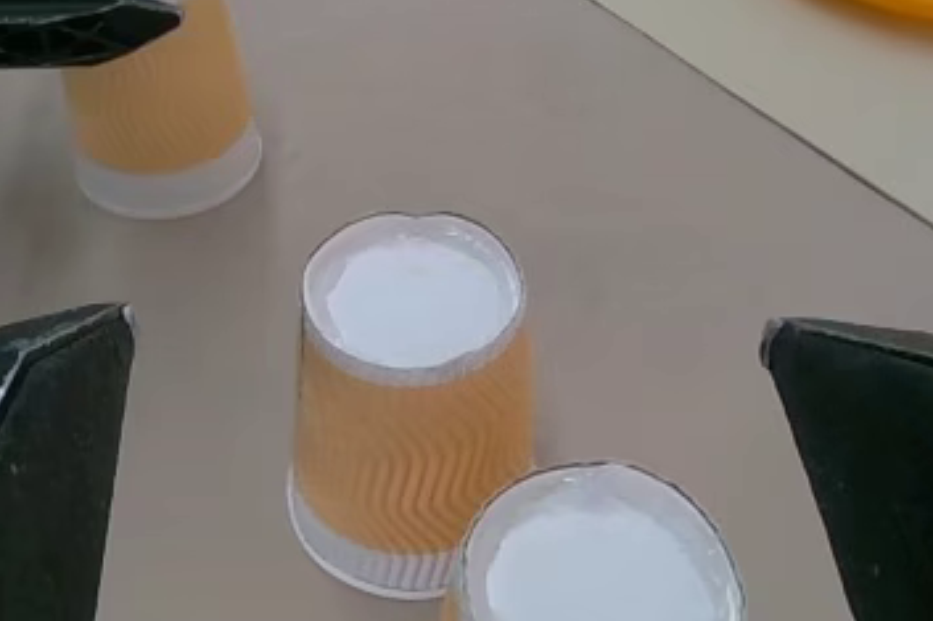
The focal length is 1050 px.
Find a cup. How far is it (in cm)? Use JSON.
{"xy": [416, 416], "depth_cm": 24.1}
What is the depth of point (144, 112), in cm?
36.6
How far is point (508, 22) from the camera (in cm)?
48.4
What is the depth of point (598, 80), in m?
0.450
